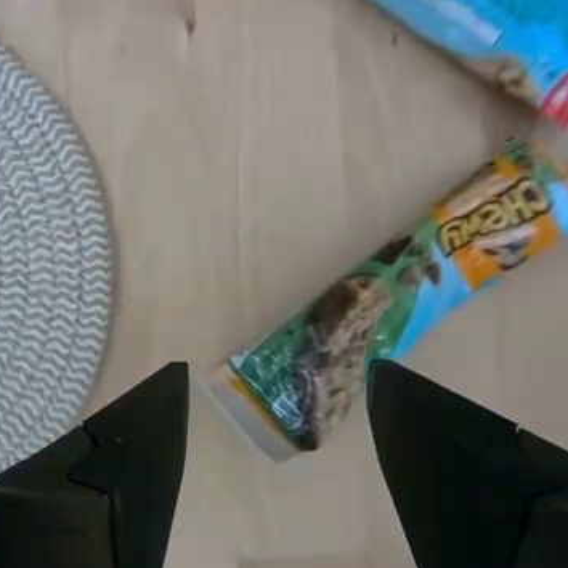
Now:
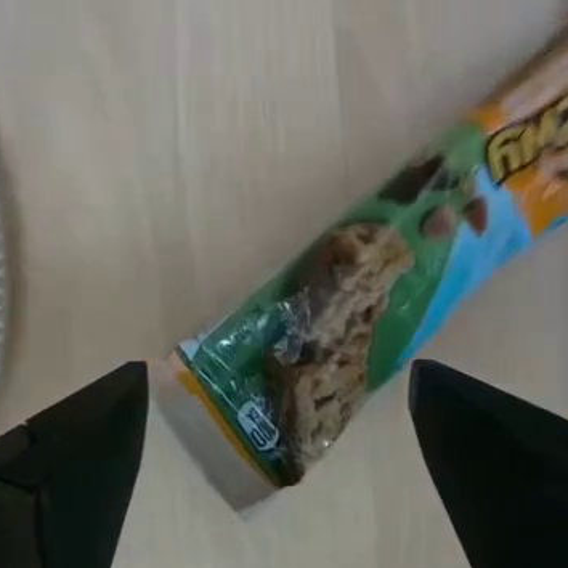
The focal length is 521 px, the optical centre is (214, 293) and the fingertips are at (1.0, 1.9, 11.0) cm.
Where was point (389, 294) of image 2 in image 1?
[377, 322]
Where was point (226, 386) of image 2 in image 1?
[264, 386]
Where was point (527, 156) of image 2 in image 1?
[464, 238]
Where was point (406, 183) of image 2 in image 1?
[389, 251]
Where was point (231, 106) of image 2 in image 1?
[274, 190]
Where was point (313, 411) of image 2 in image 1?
[328, 399]
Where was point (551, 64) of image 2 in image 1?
[476, 184]
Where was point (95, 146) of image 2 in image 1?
[180, 214]
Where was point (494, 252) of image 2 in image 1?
[447, 299]
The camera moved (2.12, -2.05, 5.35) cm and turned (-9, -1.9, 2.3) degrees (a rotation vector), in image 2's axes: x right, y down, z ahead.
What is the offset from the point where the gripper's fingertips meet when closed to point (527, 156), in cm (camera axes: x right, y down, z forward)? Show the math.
Same point in image 1: (464, 238)
Lens distortion: small
With the camera's turn undone = (464, 238) rotated by (9, 1.9, -2.3) degrees = (490, 140)
Shift in x = 490 - 527 = -37 px
Pixels from centre = 490 - 214 = 276 px
Depth = (focal length * move right - pixels from centre * move ahead) / shift = (521 * 2.12 - 276 * 5.35) / (-37) = (1104.52 - 1476.6) / (-37) = -372.08 / (-37) = 10.1 cm
Right of the camera = (x - centre x) * depth / focal length = (527 - 214) * 10.1 / 521 = 6.1 cm
Down from the camera = (y - centre y) * depth / focal length = (156 - 293) * 10.1 / 521 = -2.7 cm
From the fingertips = (right, down, depth) - fingertips = (6.1, -2.7, 10.1) - (1.0, 1.9, 11.0) = (5.1, -4.6, -0.9) cm
Between the fingers? no
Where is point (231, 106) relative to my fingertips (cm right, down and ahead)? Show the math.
Same point in image 1: (274, 190)
Lens distortion: small
With the camera's turn undone = (274, 190) rotated by (9, 1.9, -2.3) degrees = (289, 98)
Shift in x = 289 - 231 = 58 px
Pixels from centre = 289 - 214 = 75 px
Depth = (focal length * move right - pixels from centre * move ahead) / shift = (521 * 2.12 - 75 * 5.35) / 58 = (1104.52 - 401.25) / 58 = 703.27 / 58 = 12.1 cm
Right of the camera = (x - centre x) * depth / focal length = (231 - 214) * 12.1 / 521 = 0.4 cm
Down from the camera = (y - centre y) * depth / focal length = (106 - 293) * 12.1 / 521 = -4.3 cm
From the fingertips = (right, down, depth) - fingertips = (0.4, -4.3, 12.1) - (1.0, 1.9, 11.0) = (-0.6, -6.2, 1.1) cm
Between the fingers? no
